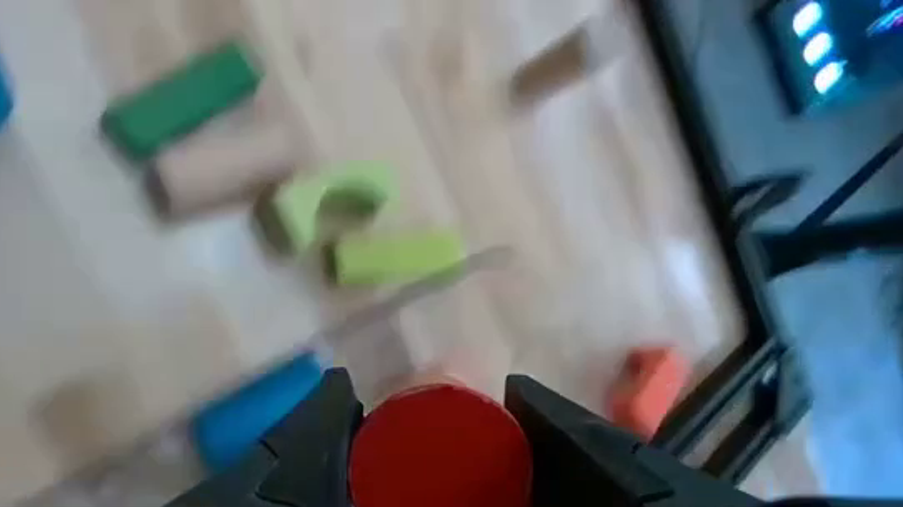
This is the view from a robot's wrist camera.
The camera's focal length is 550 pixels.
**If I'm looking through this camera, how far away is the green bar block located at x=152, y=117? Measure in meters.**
0.24 meters

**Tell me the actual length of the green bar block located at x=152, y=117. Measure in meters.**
0.07 meters

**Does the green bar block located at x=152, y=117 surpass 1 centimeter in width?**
yes

